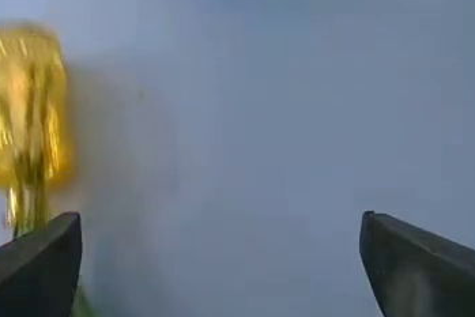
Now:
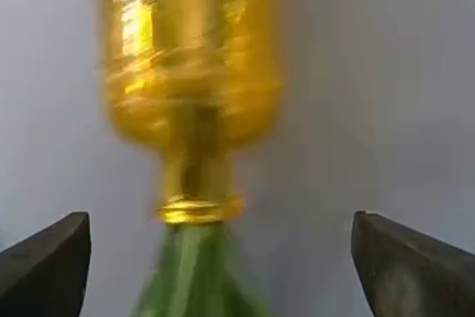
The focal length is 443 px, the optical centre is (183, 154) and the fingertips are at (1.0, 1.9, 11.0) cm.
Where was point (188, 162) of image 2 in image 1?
[23, 190]
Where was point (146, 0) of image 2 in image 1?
out of view
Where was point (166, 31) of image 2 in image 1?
[6, 120]
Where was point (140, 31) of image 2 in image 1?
out of view
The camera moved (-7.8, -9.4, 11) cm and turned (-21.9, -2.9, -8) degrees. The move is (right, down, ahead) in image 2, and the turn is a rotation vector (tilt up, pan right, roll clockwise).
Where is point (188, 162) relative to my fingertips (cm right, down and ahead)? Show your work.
Match in image 1: (23, 190)
Lens distortion: small
Without the rotation = (23, 190) rotated by (21.9, 2.9, 8) degrees = (49, -5)
Disparity in y = -5 − 162 = -167 px
Pixels from centre = -5 − 154 = -159 px
Depth = (focal length × move down − pixels from centre × move ahead) / disparity = (443 × (-9.4) − (-159) × 11) / (-167) = (-4164.2 − (-1749)) / (-167) = -2415.2 / (-167) = 14.5 cm
Right of the camera = (x − centre x) × depth / focal length = (188 − 183) × 14.5 / 443 = 0.2 cm
Down from the camera = (y − centre y) × depth / focal length = (162 − 154) × 14.5 / 443 = 0.3 cm
Offset = (right, down, depth) − fingertips = (0.2, 0.3, 14.5) − (1.0, 1.9, 11.0) = (-0.8, -1.6, 3.5) cm
If I closed now, would that point be between the fingertips? no
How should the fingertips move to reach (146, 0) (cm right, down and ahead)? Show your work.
Match in image 1: out of view, so can't triangulate
Depth by eye ≈ 12.8 cm
Right of the camera = (x − centre x) × depth / focal length = (146 − 183) × 12.8 / 443 = -1.1 cm
Down from the camera = (y − centre y) × depth / focal length = (0 − 154) × 12.8 / 443 = -4.4 cm
Offset = (right, down, depth) − fingertips = (-1.1, -4.4, 12.8) − (1.0, 1.9, 11.0) = (-2.1, -6.3, 1.8) cm
If I closed now, would that point be between the fingertips? no
